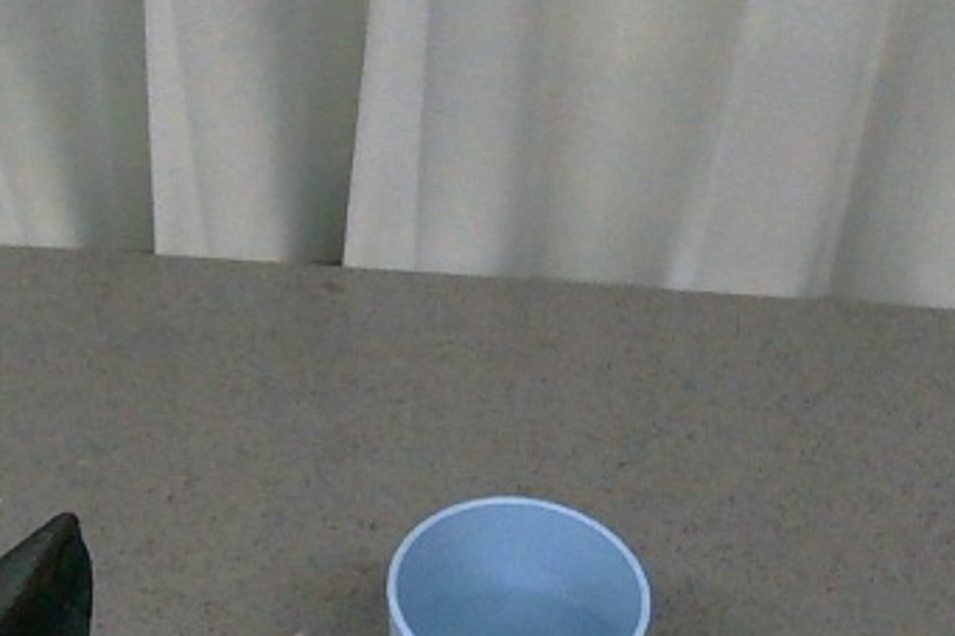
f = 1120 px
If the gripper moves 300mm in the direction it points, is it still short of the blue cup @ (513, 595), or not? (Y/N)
N
